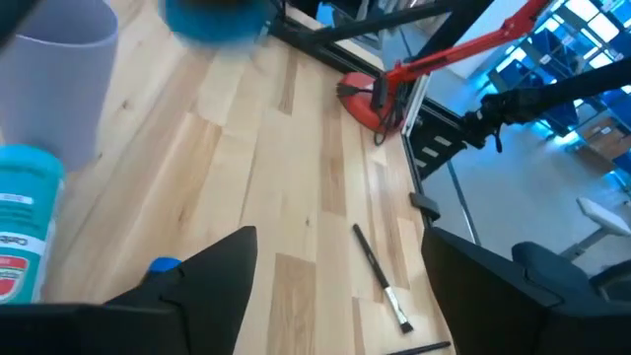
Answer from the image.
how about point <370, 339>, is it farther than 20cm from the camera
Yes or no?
Yes
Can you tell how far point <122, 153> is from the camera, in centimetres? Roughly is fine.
I'd say 30cm.
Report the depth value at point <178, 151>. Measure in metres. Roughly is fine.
Maybe 0.33m.
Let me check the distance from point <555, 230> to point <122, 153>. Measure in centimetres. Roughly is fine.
Just about 362cm.
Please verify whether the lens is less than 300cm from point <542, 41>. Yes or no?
No
